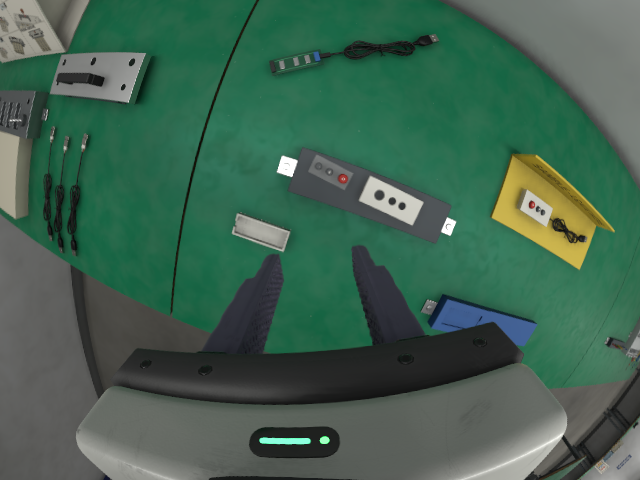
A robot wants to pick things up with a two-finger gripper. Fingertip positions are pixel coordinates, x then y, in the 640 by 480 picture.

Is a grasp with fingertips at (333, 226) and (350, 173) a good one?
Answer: No

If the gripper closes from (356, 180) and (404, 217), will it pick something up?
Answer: No

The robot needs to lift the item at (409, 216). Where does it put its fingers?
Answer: [[363, 224], [385, 167]]

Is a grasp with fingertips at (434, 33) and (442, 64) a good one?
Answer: No

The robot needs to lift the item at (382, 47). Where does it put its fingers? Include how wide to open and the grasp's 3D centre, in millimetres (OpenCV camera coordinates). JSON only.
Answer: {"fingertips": [[354, 36], [363, 66]], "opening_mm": 48, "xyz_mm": [52, -251, 290]}

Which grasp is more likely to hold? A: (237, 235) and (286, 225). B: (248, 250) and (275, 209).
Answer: B

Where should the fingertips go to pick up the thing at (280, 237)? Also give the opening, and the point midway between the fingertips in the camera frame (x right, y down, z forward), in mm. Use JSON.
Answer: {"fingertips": [[256, 248], [267, 213]], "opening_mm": 53, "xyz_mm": [-80, -12, 359]}

